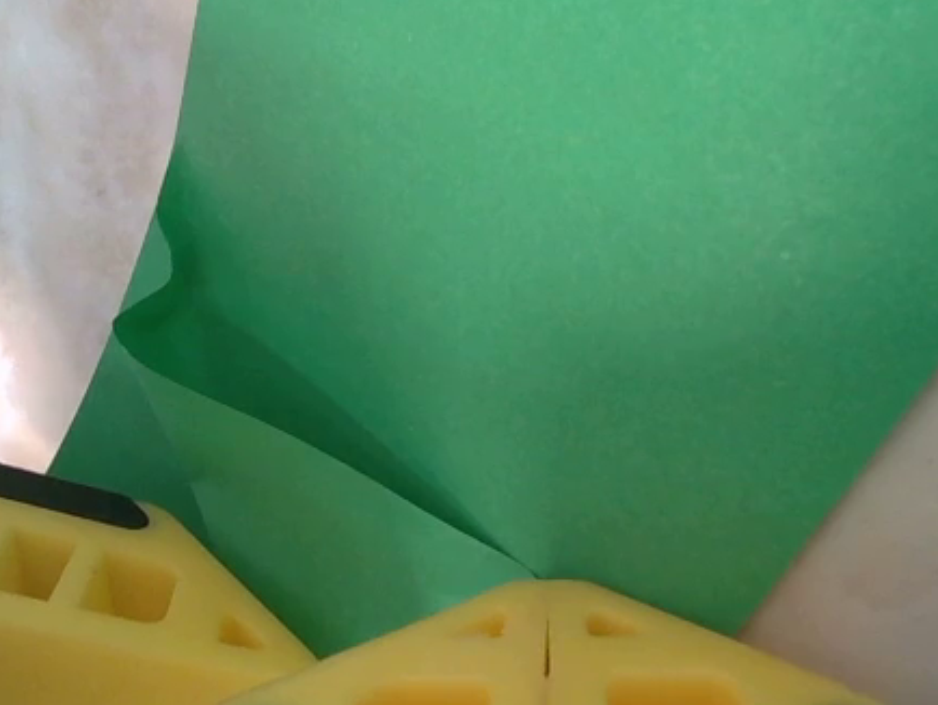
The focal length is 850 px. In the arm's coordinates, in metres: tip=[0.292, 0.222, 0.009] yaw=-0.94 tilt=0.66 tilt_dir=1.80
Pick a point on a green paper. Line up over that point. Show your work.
Green paper: at (636, 113)
Spot straight below the gripper: (555, 620)
Error right in the picture ≈ 0.010 m
Error up in the picture ≈ 0.055 m
Picture right, in the arm's axes = (cos(yaw), sin(yaw)) = (cos(-0.94), sin(-0.94)) = (0.590, -0.808)
Picture up, in the arm's axes = (-sin(yaw), cos(yaw)) = (0.808, 0.590)
Move = error right × picture right + error up × picture up = 0.010 × (0.590, -0.808) + 0.055 × (0.808, 0.590) = (0.050, 0.024) m
New position = tip + move = (0.292, 0.222) + (0.050, 0.024) = (0.342, 0.246) m
Distance to move = √(0.050² + 0.024²) = 0.055 m
Lined up to begin with (within 0.02 m)? 0.055 ≥ 0.02, so no
